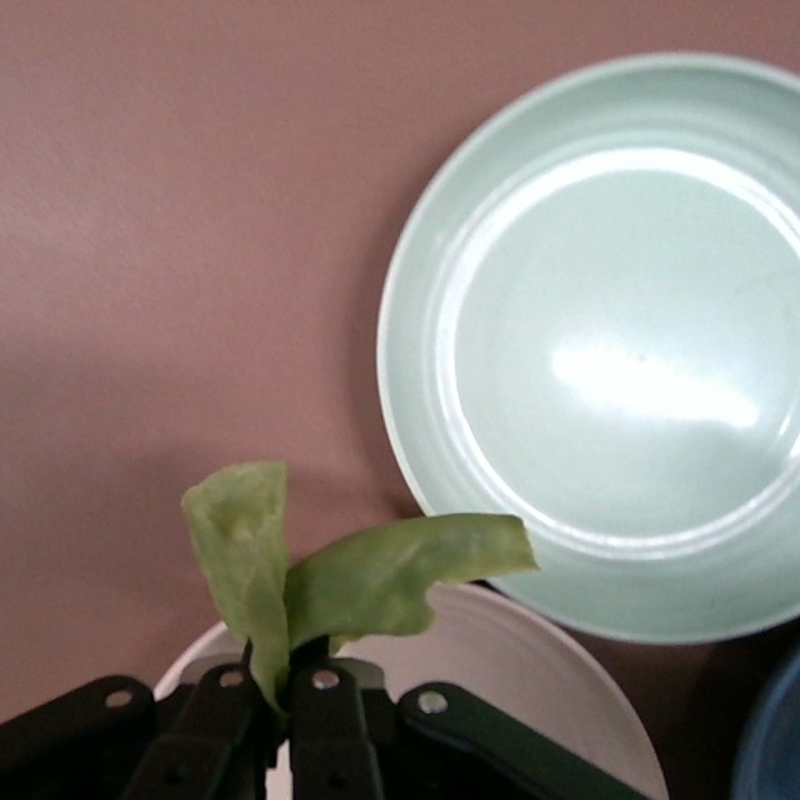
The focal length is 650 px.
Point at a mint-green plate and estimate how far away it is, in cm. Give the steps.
Position in the image: (620, 362)
Endpoints: (620, 60), (620, 637)
Size in the image = 637 - 60 = 577 px
Actual size ≈ 19.4 cm
Depth = focal length × actual size / size in the image = 650 × 19.4 / 577 = 21.9 cm
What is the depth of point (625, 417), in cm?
23.8
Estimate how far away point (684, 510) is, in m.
0.238
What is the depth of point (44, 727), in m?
0.107
